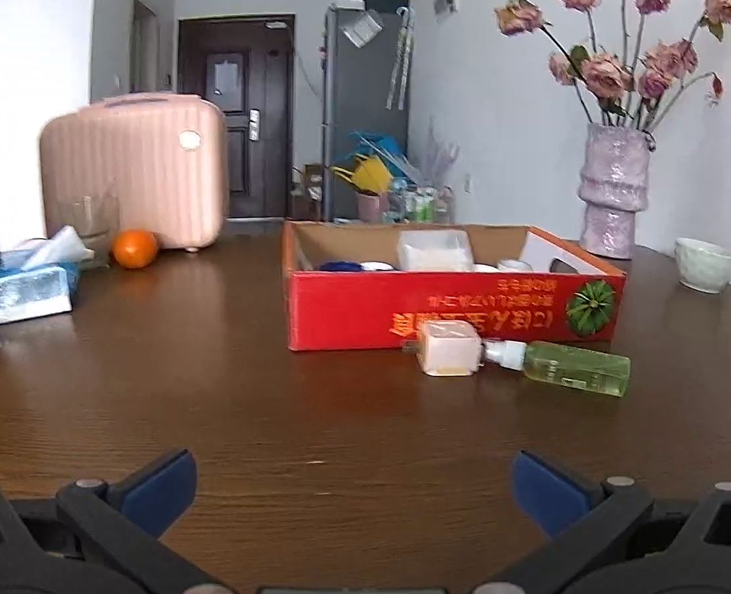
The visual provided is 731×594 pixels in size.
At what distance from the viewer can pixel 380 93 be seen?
122.00 inches

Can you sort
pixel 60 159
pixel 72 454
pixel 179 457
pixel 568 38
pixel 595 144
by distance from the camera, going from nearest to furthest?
pixel 179 457, pixel 72 454, pixel 60 159, pixel 595 144, pixel 568 38

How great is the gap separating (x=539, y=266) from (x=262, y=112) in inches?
179.01

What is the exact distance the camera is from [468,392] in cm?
36.0

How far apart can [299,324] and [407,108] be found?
3.046 m

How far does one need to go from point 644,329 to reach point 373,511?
15.99 inches

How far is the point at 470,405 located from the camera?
1.129 ft

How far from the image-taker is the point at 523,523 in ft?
0.757

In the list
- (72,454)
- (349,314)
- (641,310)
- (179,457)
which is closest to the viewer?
(179,457)

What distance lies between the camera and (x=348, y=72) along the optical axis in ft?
9.926

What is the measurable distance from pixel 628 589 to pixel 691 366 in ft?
1.481

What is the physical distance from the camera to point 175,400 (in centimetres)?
33.3

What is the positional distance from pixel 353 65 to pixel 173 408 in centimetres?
312.9

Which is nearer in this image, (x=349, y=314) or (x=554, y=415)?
(x=554, y=415)

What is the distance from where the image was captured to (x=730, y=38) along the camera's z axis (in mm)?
639

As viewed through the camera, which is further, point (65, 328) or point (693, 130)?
point (693, 130)

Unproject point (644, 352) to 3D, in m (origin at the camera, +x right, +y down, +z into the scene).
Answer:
(0.277, 0.051, 0.436)

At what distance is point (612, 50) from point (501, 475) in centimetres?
119.5

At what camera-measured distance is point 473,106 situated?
2054 mm

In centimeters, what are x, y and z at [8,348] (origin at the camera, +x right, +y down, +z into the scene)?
(-34.8, 4.4, 39.2)

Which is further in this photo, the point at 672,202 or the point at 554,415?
the point at 672,202

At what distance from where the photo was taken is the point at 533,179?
1.566 meters

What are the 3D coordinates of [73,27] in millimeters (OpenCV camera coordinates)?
(-1660, -1592, 2194)
